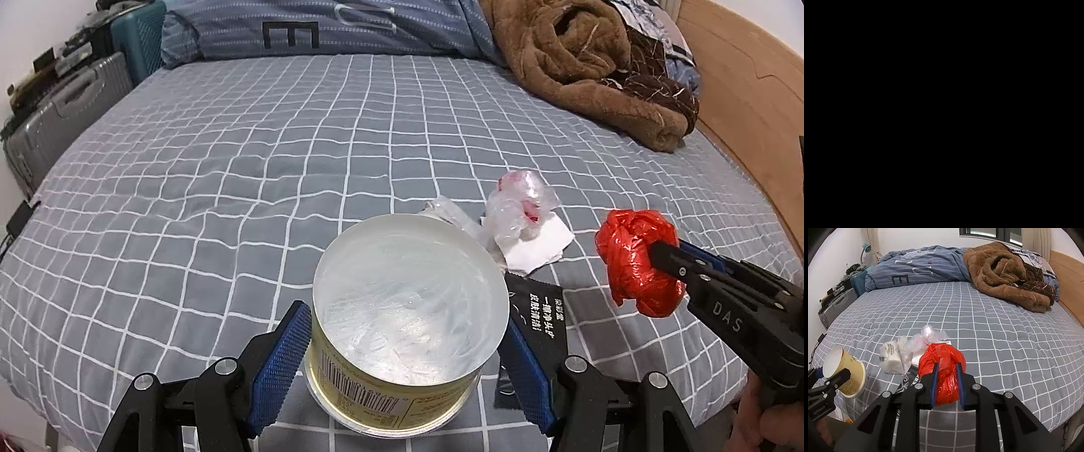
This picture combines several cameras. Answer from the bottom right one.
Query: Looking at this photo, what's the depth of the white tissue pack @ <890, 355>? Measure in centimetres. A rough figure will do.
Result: Roughly 21 centimetres from the viewpoint.
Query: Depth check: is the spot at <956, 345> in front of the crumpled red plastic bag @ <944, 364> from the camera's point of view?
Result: No
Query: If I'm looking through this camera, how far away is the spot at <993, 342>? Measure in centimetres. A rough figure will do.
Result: That's 28 centimetres.
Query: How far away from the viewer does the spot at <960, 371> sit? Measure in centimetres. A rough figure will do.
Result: 9 centimetres, roughly.
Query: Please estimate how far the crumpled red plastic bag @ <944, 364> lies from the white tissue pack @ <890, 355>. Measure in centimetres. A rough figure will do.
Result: The distance is about 15 centimetres.
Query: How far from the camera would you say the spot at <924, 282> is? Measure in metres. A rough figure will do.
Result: I'd estimate 0.71 metres.
